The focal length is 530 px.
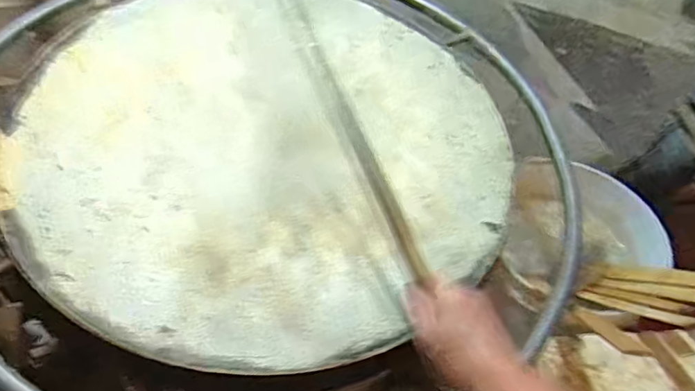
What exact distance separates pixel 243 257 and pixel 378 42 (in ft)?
1.344

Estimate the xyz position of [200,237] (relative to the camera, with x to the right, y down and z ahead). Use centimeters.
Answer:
(-16.2, 4.6, 55.7)

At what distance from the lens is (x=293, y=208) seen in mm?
602

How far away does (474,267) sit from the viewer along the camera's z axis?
1.986ft

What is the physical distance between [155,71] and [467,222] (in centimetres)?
45.0

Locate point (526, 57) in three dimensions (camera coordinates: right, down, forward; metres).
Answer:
(0.315, -0.248, 1.078)

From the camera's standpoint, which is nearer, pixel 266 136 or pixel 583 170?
pixel 266 136

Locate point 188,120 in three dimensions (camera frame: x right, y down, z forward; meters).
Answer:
(-0.203, -0.094, 0.653)

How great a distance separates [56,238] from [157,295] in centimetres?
13.5

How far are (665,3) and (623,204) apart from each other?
307mm

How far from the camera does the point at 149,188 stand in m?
0.587

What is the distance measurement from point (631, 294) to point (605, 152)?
0.977ft

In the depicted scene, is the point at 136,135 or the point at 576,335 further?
the point at 576,335

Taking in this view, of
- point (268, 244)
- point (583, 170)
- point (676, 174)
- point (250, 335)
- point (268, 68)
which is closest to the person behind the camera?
point (250, 335)

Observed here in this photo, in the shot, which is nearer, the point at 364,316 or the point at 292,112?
the point at 364,316

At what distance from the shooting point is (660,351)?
0.801m

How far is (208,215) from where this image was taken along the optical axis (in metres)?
0.575

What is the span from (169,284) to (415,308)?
24.4 centimetres

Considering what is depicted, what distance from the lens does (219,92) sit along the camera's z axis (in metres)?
0.684

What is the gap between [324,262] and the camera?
0.576 m

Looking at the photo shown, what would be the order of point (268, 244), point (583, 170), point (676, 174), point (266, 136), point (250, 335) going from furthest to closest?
point (676, 174)
point (583, 170)
point (266, 136)
point (268, 244)
point (250, 335)

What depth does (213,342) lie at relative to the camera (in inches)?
19.52

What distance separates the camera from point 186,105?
26.26 inches
